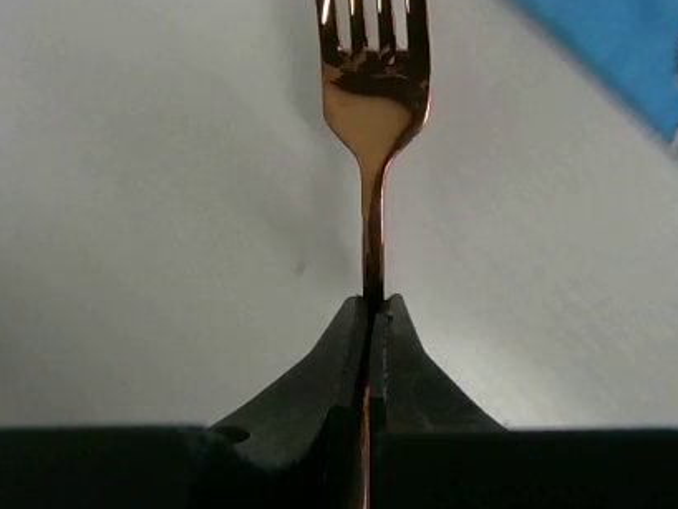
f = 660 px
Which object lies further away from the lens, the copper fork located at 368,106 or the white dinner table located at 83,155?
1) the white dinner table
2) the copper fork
1
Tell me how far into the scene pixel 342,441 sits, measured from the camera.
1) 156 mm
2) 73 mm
2
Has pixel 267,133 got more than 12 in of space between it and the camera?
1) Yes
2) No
2
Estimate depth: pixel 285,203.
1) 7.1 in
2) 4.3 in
1
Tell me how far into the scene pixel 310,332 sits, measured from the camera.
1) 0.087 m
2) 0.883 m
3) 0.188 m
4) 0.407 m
3
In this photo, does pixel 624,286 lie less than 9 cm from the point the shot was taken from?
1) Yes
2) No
2
